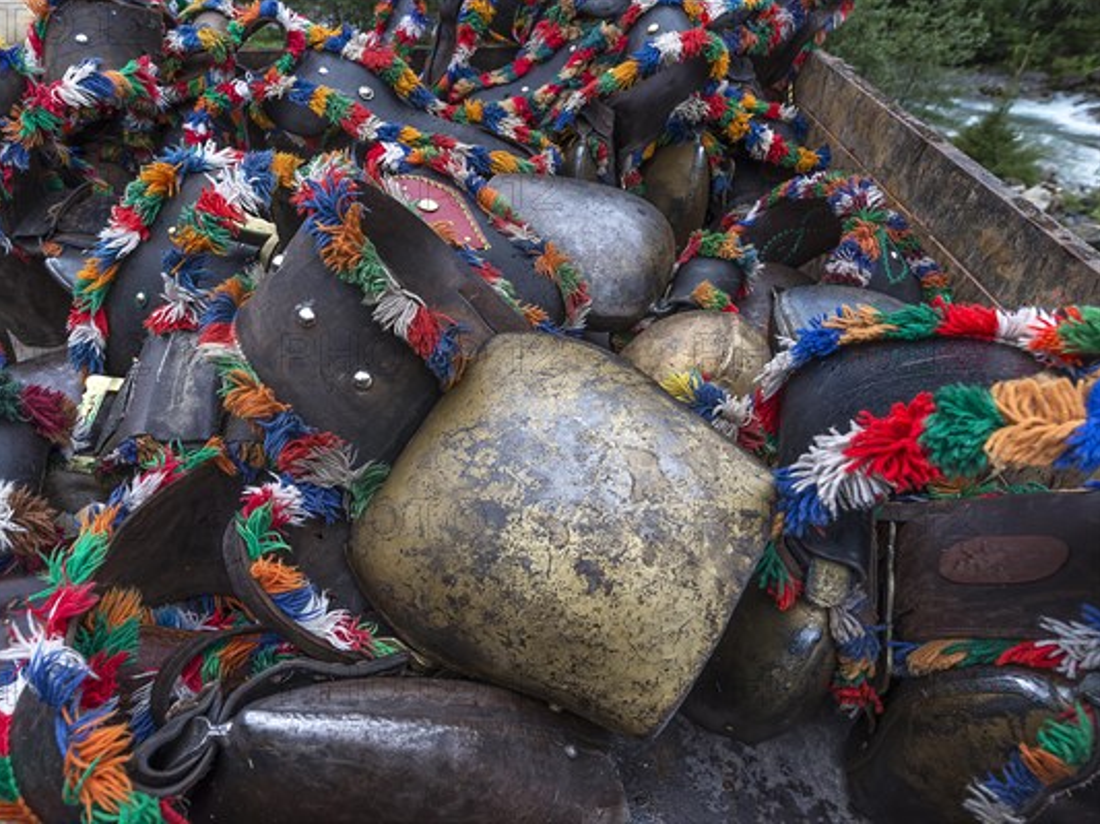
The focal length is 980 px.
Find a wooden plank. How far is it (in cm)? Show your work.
Location: (948, 197)
Edges: (799, 77), (1098, 302)
Size in pixels = sqrt((1098 - 799)^2 + (302 - 77)^2) = 374 px
Real size ≈ 57.1 cm
Distance = focal length * real size / size in pixels = 980 * 57.1 / 374 = 149.6 cm
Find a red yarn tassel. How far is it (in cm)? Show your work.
Location: (894, 445)
Edges: (880, 476), (921, 393)
Size in pixels = sqrt((921 - 880)^2 + (476 - 393)^2) = 93 px
Real size ≈ 7.1 cm
Distance = focal length * real size / size in pixels = 980 * 7.1 / 93 = 74.8 cm
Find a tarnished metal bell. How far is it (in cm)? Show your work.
Location: (566, 533)
Edges: (393, 467), (739, 595)
Size in pixels = sqrt((739 - 393)^2 + (595 - 467)^2) = 369 px
Real size ≈ 30.0 cm
Distance = focal length * real size / size in pixels = 980 * 30.0 / 369 = 79.7 cm
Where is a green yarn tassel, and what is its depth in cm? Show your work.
Location: (960, 430)
Edges: (950, 476), (971, 387)
Size in pixels = sqrt((971 - 950)^2 + (476 - 387)^2) = 91 px
Real size ≈ 6.6 cm
Distance = focal length * real size / size in pixels = 980 * 6.6 / 91 = 71.1 cm
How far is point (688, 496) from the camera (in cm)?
79.8
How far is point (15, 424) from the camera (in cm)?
101.7
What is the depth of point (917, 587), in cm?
85.5
